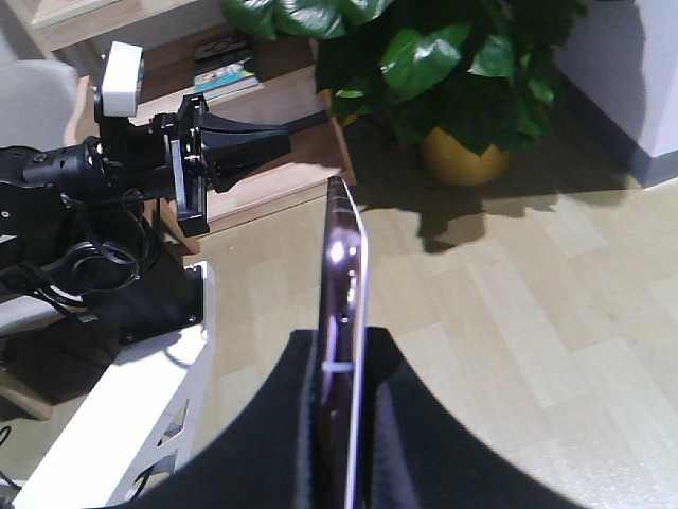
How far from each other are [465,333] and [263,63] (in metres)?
0.92

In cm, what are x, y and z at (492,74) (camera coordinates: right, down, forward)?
(29.6, -33.3, 106.0)

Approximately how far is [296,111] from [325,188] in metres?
0.32

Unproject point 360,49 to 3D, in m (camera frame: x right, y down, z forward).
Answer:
(0.037, -0.435, 1.193)

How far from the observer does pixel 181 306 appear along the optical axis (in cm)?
58.4

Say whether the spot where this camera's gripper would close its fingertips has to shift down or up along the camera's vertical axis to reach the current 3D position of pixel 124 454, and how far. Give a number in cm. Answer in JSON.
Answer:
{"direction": "down", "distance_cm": 17.0}

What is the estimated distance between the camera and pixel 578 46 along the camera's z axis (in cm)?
157.6

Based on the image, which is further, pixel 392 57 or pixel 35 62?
pixel 35 62

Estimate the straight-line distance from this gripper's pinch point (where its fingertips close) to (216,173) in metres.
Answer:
0.35

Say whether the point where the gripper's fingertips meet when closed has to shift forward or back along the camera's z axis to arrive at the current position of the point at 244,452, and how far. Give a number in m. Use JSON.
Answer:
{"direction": "back", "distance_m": 0.049}

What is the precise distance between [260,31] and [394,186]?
2.270ft

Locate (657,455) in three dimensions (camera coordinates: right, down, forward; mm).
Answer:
(628, 433, 1067)

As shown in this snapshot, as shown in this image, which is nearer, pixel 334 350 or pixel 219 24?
pixel 334 350

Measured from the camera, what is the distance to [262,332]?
4.882ft

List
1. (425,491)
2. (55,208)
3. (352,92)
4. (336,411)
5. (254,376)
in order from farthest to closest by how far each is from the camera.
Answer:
1. (254,376)
2. (352,92)
3. (55,208)
4. (336,411)
5. (425,491)

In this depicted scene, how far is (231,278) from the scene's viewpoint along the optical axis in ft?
5.41

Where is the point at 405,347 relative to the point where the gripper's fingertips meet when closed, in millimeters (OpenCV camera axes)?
(142, 221, 1109)

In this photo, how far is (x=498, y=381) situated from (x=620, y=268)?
1.632ft

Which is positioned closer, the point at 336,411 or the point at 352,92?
the point at 336,411

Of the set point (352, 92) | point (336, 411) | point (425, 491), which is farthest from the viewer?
point (352, 92)

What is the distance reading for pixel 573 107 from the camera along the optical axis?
173.1 cm

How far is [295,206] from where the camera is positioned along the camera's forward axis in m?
1.79

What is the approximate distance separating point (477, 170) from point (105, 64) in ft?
4.43

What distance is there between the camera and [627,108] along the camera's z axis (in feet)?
4.80

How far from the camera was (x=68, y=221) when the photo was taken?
42.9 cm

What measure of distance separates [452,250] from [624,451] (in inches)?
23.27

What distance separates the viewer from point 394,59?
3.210 ft
